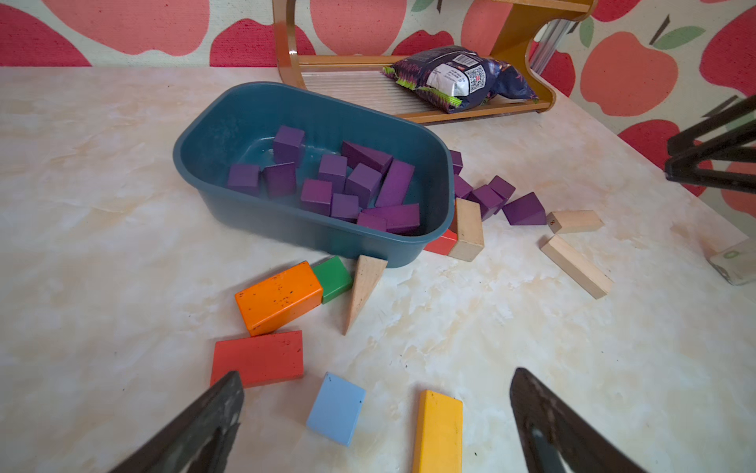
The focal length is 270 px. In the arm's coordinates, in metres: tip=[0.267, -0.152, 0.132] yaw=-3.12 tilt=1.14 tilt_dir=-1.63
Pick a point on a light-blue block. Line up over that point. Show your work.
Light-blue block: pixel (336, 408)
Where the gripper would land: (345, 412)
Gap right in the image ≈ -0.006 m
Gap up in the image ≈ 0.002 m
Image right, in the arm's axes = (cos(yaw), sin(yaw)) = (cos(-3.12), sin(-3.12)) = (-1.000, -0.022)
Image up, in the arm's axes = (-sin(yaw), cos(yaw)) = (0.022, -1.000)
Move = gap right * image right + gap up * image up = -0.006 * (-1.000, -0.022) + 0.002 * (0.022, -1.000) = (0.006, -0.002) m
Goal = tip + move = (0.267, -0.152) + (0.006, -0.002) = (0.273, -0.154) m
Length of the move = sqrt(0.006^2 + (-0.002)^2) = 0.006 m
Lined up already (within 0.02 m)? 0.006 < 0.02, so yes
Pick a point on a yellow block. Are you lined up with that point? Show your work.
Yellow block: pixel (436, 429)
Where the gripper would land: (345, 412)
Gap right in the image ≈ 0.066 m
Gap up in the image ≈ -0.006 m
Image right, in the arm's axes = (cos(yaw), sin(yaw)) = (cos(-3.12), sin(-3.12)) = (-1.000, -0.022)
Image up, in the arm's axes = (-sin(yaw), cos(yaw)) = (0.022, -1.000)
Move = gap right * image right + gap up * image up = 0.066 * (-1.000, -0.022) + (-0.006) * (0.022, -1.000) = (-0.066, 0.005) m
Goal = tip + move = (0.267, -0.152) + (-0.066, 0.005) = (0.201, -0.147) m
Length of the move = sqrt((-0.066)^2 + 0.005^2) = 0.066 m
Lined up (within 0.02 m)? 0.066 >= 0.02, so no
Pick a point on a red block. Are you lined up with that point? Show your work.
Red block: pixel (257, 355)
Where the gripper would land: (345, 412)
Gap right in the image ≈ -0.063 m
Gap up in the image ≈ 0.032 m
Image right, in the arm's axes = (cos(yaw), sin(yaw)) = (cos(-3.12), sin(-3.12)) = (-1.000, -0.022)
Image up, in the arm's axes = (-sin(yaw), cos(yaw)) = (0.022, -1.000)
Move = gap right * image right + gap up * image up = -0.063 * (-1.000, -0.022) + 0.032 * (0.022, -1.000) = (0.064, -0.031) m
Goal = tip + move = (0.267, -0.152) + (0.064, -0.031) = (0.331, -0.183) m
Length of the move = sqrt(0.064^2 + (-0.031)^2) = 0.071 m
Lined up (within 0.02 m)? 0.071 >= 0.02, so no
